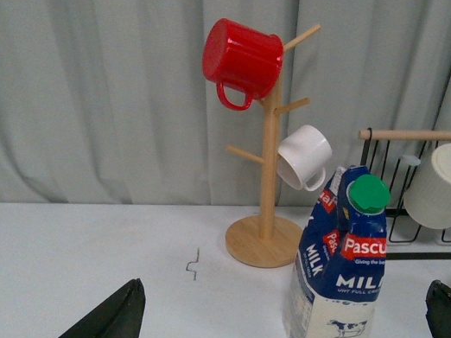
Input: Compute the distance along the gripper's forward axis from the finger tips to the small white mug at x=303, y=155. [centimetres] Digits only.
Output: 37.2
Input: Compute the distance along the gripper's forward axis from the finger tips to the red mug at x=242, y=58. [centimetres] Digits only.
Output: 32.2
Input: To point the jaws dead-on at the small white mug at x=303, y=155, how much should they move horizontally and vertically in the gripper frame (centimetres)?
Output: 6.8 to the right / 10.3 down
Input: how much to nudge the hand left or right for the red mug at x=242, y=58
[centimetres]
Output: 1.5 to the left
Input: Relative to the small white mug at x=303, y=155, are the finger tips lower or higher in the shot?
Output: lower
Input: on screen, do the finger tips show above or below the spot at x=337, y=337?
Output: above
